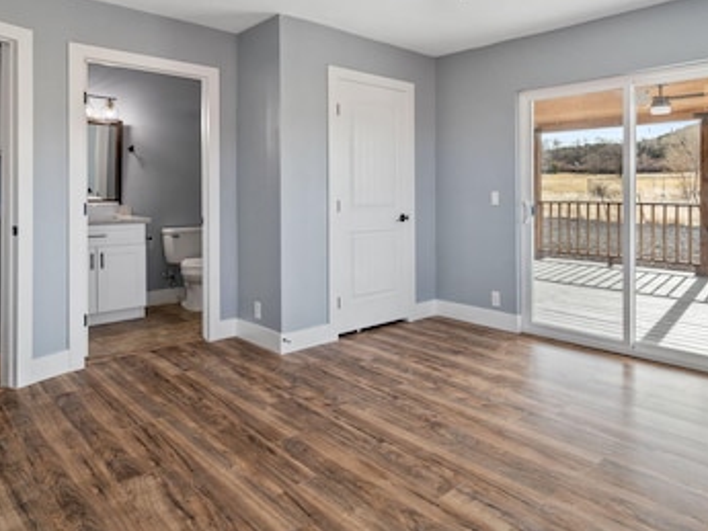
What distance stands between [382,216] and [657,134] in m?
2.33

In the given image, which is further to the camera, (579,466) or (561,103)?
(561,103)

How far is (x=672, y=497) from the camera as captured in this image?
1.93 metres

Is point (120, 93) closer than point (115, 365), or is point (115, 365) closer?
point (115, 365)

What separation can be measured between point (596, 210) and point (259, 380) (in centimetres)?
271

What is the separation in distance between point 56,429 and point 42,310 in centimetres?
101

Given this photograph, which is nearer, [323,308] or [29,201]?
[29,201]

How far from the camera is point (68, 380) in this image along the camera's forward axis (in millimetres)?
3752

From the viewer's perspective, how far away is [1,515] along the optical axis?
2304 mm

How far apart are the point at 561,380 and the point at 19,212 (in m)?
3.47

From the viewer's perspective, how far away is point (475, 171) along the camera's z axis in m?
4.49

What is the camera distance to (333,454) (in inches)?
99.9

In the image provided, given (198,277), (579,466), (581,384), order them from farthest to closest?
(198,277) → (581,384) → (579,466)

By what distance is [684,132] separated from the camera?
123 inches

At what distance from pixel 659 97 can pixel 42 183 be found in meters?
4.14

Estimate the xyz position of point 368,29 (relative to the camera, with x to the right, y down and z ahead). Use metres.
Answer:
(0.13, -1.90, 3.99)

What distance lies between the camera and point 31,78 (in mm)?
3501

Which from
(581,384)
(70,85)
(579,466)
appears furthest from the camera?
(70,85)

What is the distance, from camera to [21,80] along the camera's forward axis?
11.4 ft

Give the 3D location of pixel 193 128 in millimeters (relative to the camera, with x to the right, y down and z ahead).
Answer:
(-1693, -1567, 6023)

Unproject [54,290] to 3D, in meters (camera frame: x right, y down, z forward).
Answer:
(-1.84, 0.11, 3.79)

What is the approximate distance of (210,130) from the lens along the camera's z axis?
425cm

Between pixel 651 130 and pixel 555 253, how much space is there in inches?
50.4
